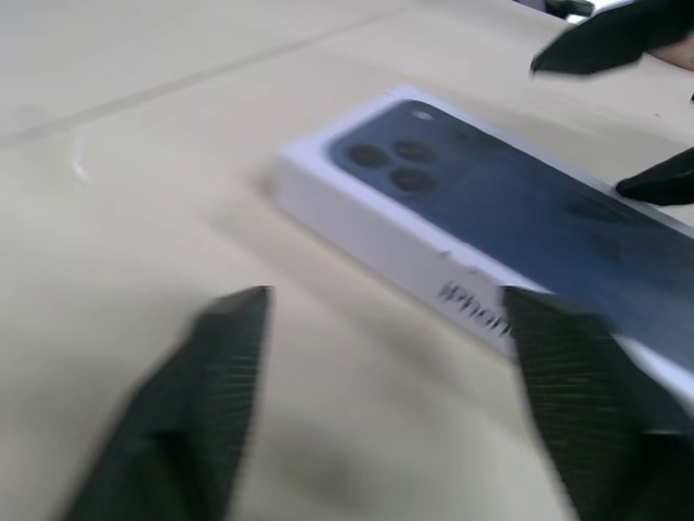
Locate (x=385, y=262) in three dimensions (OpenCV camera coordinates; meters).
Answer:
(0.013, 0.000, 0.147)

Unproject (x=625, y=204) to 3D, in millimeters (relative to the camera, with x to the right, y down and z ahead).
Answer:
(114, -24, 174)

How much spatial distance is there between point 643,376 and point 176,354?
0.074 m

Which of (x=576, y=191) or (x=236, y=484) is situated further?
(x=576, y=191)

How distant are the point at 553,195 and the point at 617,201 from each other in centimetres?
3.2

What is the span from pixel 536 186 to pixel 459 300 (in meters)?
0.067

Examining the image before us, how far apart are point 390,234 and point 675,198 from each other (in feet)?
0.394

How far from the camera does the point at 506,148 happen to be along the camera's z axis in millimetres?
185

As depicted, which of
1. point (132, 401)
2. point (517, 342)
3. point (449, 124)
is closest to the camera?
point (132, 401)

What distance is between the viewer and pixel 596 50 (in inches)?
6.75

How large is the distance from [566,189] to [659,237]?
0.039m

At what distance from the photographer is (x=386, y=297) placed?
149 millimetres

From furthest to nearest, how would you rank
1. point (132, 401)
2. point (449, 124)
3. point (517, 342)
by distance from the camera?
point (449, 124), point (517, 342), point (132, 401)

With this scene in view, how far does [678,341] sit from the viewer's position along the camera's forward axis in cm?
12.6

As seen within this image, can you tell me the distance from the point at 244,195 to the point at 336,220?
4.5cm

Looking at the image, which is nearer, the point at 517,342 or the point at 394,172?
the point at 517,342

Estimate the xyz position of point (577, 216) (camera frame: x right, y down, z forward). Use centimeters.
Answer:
(8.6, -1.7, 16.0)

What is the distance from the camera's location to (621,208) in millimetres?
172

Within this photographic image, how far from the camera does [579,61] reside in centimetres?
17.1

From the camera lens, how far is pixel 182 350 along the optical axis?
72 millimetres

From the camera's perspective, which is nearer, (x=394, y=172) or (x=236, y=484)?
(x=236, y=484)

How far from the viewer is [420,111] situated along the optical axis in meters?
0.191

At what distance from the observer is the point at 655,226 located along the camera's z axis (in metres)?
0.168
